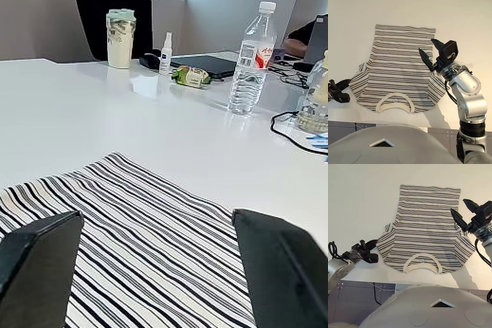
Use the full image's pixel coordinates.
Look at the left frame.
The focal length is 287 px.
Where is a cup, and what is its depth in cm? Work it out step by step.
Location: (118, 40)
Endpoints: (107, 38), (133, 38)
Span in pixels = 133 − 107 = 26 px
Actual span ≈ 7.9 cm
Depth = focal length × actual span ÷ span in pixels = 287 × 7.9 ÷ 26 = 87.2 cm
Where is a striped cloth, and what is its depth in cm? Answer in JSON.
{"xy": [143, 316], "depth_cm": 22.2}
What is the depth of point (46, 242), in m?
0.075
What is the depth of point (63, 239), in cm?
8.6
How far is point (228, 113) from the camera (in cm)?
69.4
